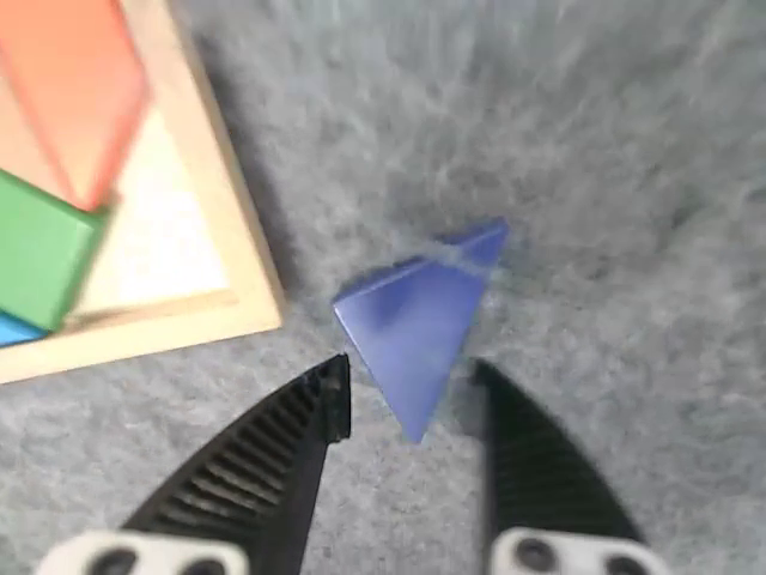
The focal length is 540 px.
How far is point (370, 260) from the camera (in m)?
0.134
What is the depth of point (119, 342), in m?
0.137
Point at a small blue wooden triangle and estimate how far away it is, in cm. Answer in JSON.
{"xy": [413, 316], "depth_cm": 13.2}
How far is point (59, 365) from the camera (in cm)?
14.0
